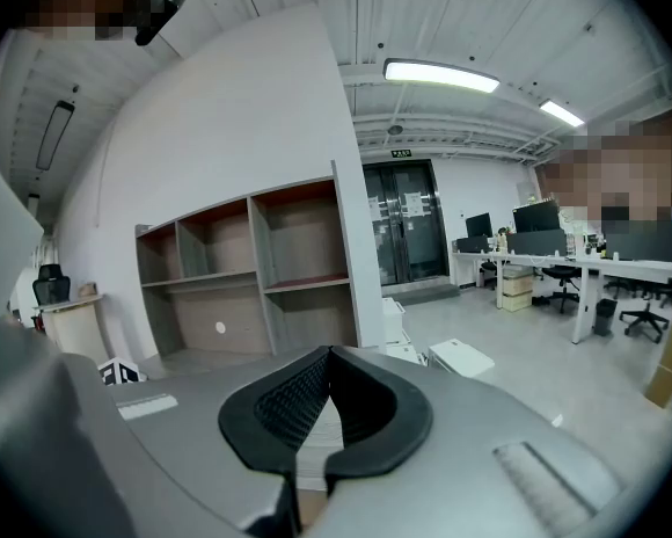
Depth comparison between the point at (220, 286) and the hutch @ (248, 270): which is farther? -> the point at (220, 286)
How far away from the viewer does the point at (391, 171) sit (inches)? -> 124.7 inches
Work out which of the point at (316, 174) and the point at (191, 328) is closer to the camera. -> the point at (316, 174)
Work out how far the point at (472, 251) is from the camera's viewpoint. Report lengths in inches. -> 98.8 inches
